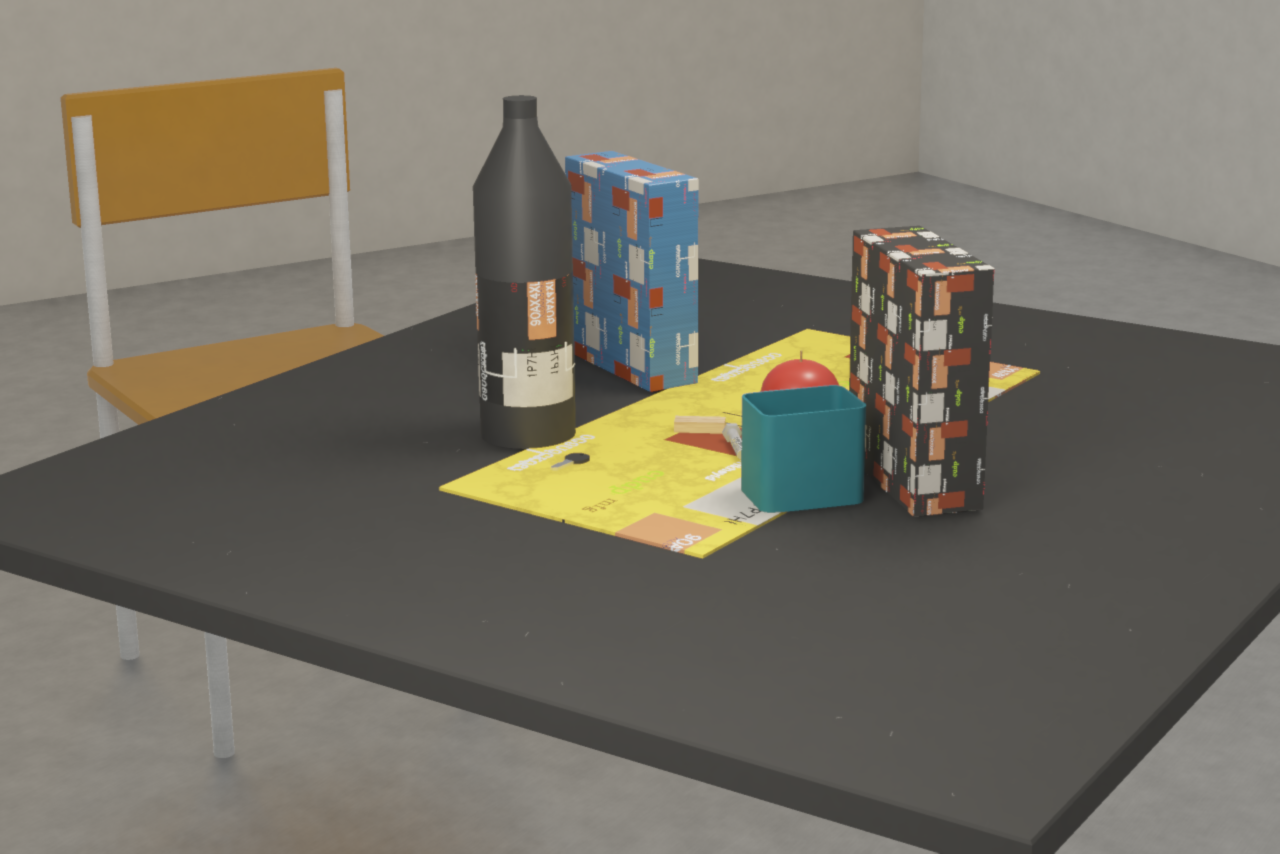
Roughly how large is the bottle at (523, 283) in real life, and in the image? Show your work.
True span: about 31.6 cm
Opposite edges: (520, 95), (527, 448)
Apparent span = sqrt((527 - 520)^2 + (448 - 95)^2) = 353 px
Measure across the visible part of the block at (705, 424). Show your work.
True span: about 4.7 cm
Opposite edges: (674, 424), (725, 425)
Apparent span = sqrt((725 - 674)^2 + (425 - 424)^2) = 51 px
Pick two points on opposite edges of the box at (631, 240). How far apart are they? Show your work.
True span: about 22.3 cm
Opposite edges: (631, 157), (631, 382)
Apparent span = 382 - 157 = 225 px
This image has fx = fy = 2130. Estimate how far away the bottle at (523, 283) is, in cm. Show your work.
Depth = focal length * true span / apparent span = 2130 * 31.6 / 353 = 190.7 cm
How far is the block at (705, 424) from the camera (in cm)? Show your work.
Depth = focal length * true span / apparent span = 2130 * 4.7 / 51 = 196.3 cm
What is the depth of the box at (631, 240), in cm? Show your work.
Depth = focal length * true span / apparent span = 2130 * 22.3 / 225 = 211.1 cm
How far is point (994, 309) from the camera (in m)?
2.38
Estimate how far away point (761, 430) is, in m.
1.75
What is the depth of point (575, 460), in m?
1.89
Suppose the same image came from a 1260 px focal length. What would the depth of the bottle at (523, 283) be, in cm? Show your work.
Depth = focal length * true span / apparent span = 1260 * 31.6 / 353 = 112.8 cm
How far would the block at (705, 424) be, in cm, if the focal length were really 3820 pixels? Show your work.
Depth = focal length * true span / apparent span = 3820 * 4.7 / 51 = 352.0 cm
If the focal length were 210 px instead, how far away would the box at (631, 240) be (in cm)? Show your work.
Depth = focal length * true span / apparent span = 210 * 22.3 / 225 = 20.8 cm
